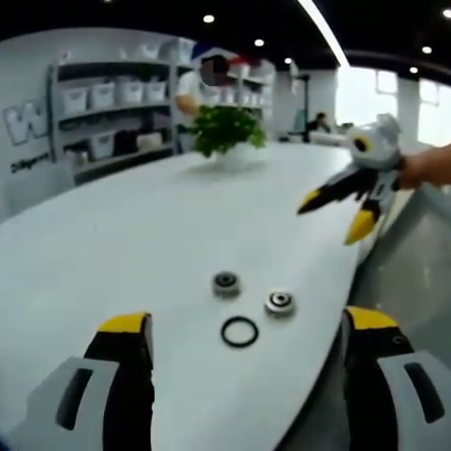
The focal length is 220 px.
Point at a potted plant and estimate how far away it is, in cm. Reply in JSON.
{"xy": [222, 131], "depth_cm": 84.3}
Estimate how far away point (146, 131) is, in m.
2.453
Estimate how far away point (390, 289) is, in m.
0.247
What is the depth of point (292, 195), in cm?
65.1
